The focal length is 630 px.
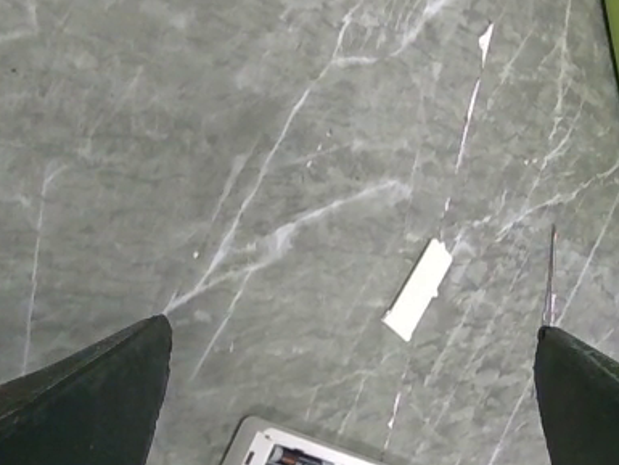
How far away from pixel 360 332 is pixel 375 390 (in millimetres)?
40

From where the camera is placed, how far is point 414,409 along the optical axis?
0.392 meters

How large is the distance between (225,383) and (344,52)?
7.02 inches

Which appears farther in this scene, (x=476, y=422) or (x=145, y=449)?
(x=476, y=422)

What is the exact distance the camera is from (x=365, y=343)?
1.184 feet

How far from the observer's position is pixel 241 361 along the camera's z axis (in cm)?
31.4

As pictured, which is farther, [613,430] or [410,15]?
[410,15]

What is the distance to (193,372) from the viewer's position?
30.0cm

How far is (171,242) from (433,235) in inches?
6.63

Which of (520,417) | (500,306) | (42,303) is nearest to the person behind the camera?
(42,303)

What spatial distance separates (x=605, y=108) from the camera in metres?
0.485

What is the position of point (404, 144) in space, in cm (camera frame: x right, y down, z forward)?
(5.5, -5.1, 36.2)

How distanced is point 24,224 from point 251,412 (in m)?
0.141

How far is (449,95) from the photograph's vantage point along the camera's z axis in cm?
37.9

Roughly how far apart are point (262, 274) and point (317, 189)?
53 millimetres

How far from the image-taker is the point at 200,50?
28.5 cm

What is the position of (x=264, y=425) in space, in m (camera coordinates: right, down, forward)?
(-0.022, 0.095, 0.310)

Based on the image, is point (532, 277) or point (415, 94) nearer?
point (415, 94)

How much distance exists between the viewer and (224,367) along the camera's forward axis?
0.308 metres

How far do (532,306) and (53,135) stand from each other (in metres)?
0.347

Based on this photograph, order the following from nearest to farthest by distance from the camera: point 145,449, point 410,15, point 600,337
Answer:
point 145,449 → point 410,15 → point 600,337

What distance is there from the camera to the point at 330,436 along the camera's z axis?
353 mm

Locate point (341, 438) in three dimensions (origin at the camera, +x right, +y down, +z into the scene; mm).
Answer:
(19, 119, 358)
